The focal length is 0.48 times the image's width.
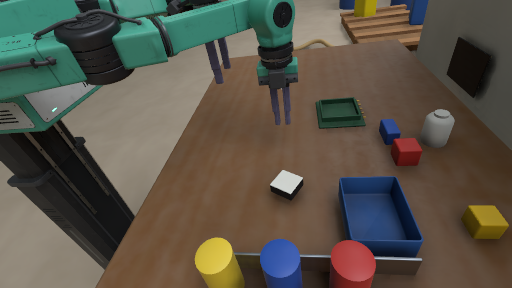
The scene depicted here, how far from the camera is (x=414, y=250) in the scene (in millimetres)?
376

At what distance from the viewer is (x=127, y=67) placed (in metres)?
0.41

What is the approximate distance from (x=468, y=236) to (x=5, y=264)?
2.23m

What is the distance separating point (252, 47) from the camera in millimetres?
4044

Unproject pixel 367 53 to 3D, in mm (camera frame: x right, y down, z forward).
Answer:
(454, -368, 1037)

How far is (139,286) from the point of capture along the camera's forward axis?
1.391 ft

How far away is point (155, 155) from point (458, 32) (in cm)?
206.5

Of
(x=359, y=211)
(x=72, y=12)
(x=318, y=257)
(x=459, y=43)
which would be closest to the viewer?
(x=318, y=257)

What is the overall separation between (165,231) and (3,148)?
46.0 centimetres

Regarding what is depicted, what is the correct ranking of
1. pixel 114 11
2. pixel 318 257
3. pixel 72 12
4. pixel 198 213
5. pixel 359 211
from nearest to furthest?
pixel 318 257 → pixel 359 211 → pixel 198 213 → pixel 72 12 → pixel 114 11

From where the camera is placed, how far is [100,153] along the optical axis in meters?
2.31

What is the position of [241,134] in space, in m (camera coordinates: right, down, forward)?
(-0.041, -0.027, 0.724)

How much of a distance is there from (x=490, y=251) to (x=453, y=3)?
0.78 metres

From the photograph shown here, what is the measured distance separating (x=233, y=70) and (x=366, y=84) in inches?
21.73

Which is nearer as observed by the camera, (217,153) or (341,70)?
(217,153)

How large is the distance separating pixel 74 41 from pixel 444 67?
103.4 cm

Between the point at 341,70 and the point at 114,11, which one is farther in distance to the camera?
the point at 341,70

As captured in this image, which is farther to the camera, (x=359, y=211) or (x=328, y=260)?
(x=359, y=211)

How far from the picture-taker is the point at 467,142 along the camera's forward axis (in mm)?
567

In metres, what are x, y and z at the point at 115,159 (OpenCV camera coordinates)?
(-1.215, 0.134, 2.203)

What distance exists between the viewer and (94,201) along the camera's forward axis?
2.704 ft

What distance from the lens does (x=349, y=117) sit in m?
0.68

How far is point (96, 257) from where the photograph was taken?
89.4 cm
